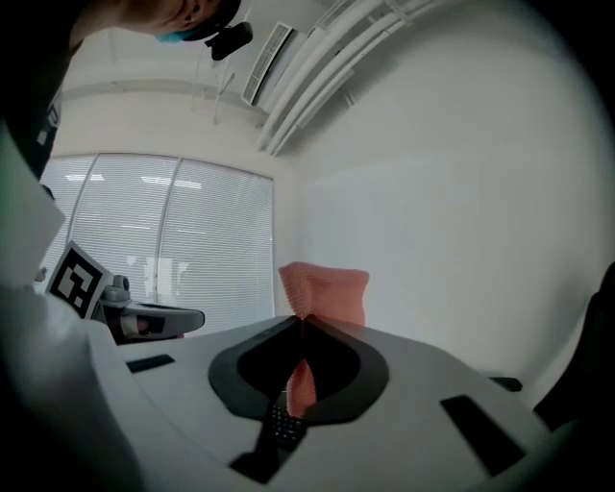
* **cloth (x, y):** (325, 287)
* **lens-to-blinds at (191, 240) distance:** 109.8 centimeters
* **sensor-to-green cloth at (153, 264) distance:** No green cloth in view
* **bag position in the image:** Bag not found
